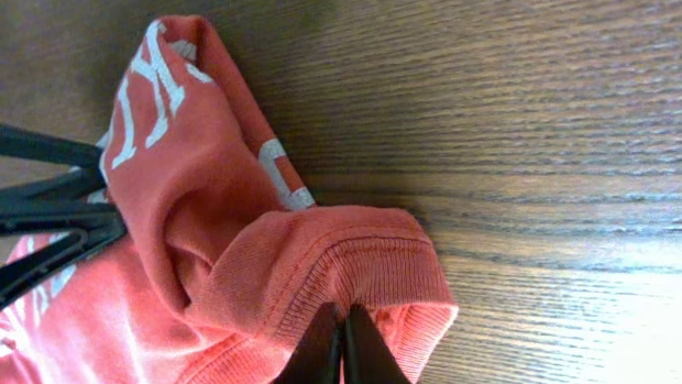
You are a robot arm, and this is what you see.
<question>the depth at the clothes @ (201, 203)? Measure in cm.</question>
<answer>Around 11.0 cm.</answer>
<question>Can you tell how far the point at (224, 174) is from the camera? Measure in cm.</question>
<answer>The depth is 11.0 cm.</answer>
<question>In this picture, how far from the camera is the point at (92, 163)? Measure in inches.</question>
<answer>Somewhere near 5.8 in.</answer>
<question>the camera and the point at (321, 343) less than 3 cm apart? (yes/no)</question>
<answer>No.</answer>
